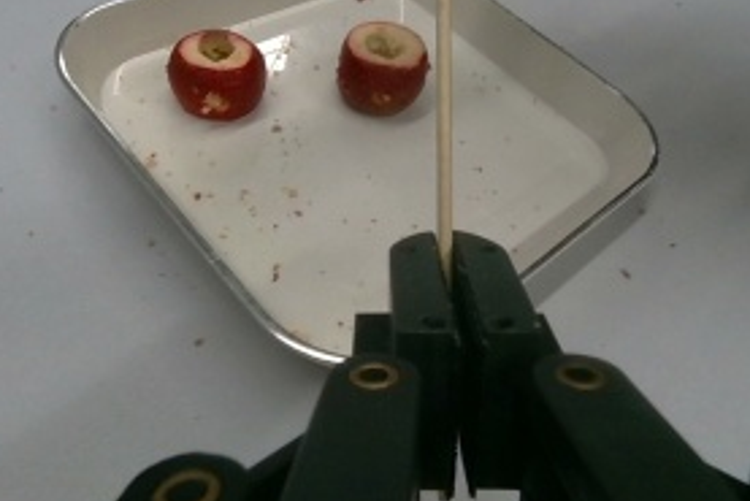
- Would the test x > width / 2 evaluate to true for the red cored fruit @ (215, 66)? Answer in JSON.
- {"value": "no"}
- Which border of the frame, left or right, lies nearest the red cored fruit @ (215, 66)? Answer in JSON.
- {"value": "left"}
